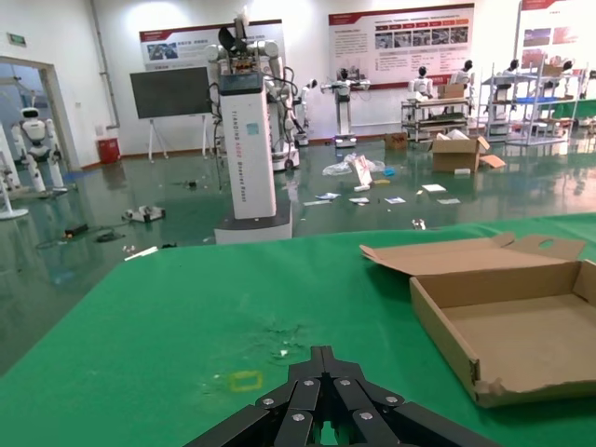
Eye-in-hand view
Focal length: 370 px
### Looking at this photo, would you say the point at <66, 428> is nearer to the camera than the point at <404, 48>?
yes

### At what distance from the camera does the point at <18, 182> appear? [meters] Round it. Reply in plain English.
Roughly 4.8 m.

### depth check: the point at <582, 264> beyond the point at <107, 76>?
no

### Could you work out the distance between the point at <66, 428> and the point at <582, 264>? [meters] Round it. Reply in plain English.
Around 0.6 m.

